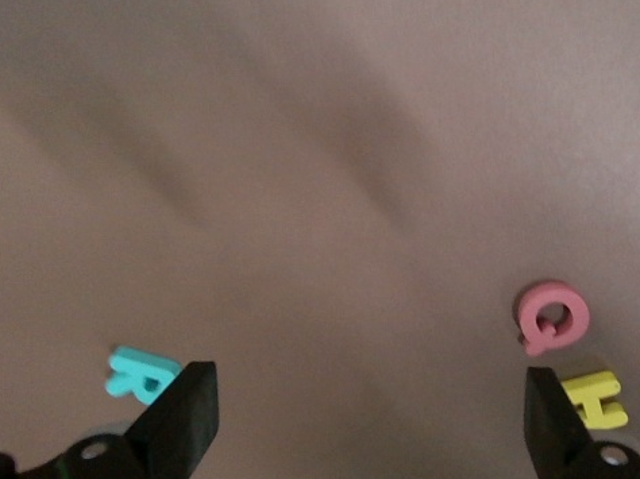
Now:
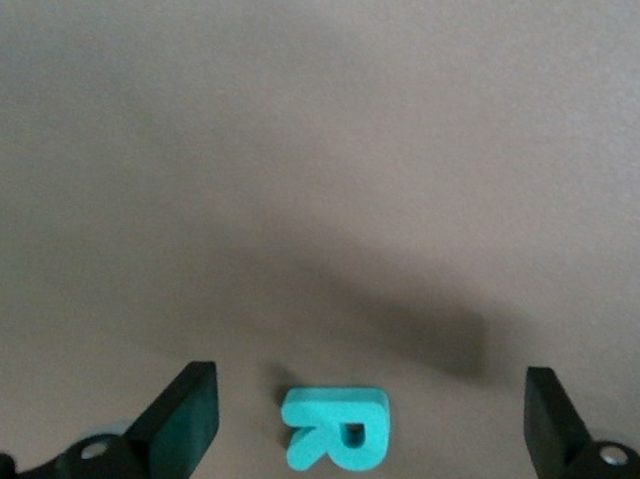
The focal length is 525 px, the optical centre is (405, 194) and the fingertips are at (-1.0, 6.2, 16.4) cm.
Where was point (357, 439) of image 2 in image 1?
[153, 386]
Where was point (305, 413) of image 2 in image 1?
[124, 364]
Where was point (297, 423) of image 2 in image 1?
[118, 368]
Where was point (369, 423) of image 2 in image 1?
[163, 380]
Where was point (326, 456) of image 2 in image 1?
[131, 392]
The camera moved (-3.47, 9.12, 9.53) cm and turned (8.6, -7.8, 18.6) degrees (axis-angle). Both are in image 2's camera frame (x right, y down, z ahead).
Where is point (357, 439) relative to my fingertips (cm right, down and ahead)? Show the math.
Same point in image 1: (153, 386)
Lens distortion: small
With the camera's turn undone = (153, 386) rotated by (-8.6, 7.8, -18.6) degrees = (307, 532)
Disparity in y = 532 − 439 = 93 px
Pixels from centre = 532 − 194 = 338 px
Depth = (focal length × move down − pixels from centre × move ahead) / disparity = (525 × 9.12 − 338 × 9.53) / 93 = (4788 − 3221.14) / 93 = 1566.86 / 93 = 16.8 cm
Right of the camera = (x − centre x) × depth / focal length = (357 − 405) × 16.8 / 525 = -1.5 cm
Down from the camera = (y − centre y) × depth / focal length = (439 − 194) × 16.8 / 525 = 7.8 cm
Offset = (right, down, depth) − fingertips = (-1.5, 7.8, 16.8) − (-1.0, 6.2, 16.4) = (-0.5, 1.6, 0.4) cm
Is that point where the fingertips would close? maybe
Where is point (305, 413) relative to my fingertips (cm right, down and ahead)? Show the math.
Same point in image 1: (124, 364)
Lens distortion: small
With the camera's turn undone = (124, 364) rotated by (-8.6, 7.8, -18.6) degrees = (274, 516)
Disparity in y = 516 − 413 = 103 px
Pixels from centre = 516 − 194 = 322 px
Depth = (focal length × move down − pixels from centre × move ahead) / disparity = (525 × 9.12 − 322 × 9.53) / 103 = (4788 − 3068.66) / 103 = 1719.34 / 103 = 16.7 cm
Right of the camera = (x − centre x) × depth / focal length = (305 − 405) × 16.7 / 525 = -3.2 cm
Down from the camera = (y − centre y) × depth / focal length = (413 − 194) × 16.7 / 525 = 7.0 cm
Offset = (right, down, depth) − fingertips = (-3.2, 7.0, 16.7) − (-1.0, 6.2, 16.4) = (-2.2, 0.8, 0.3) cm
Is that point where the fingertips would close? maybe
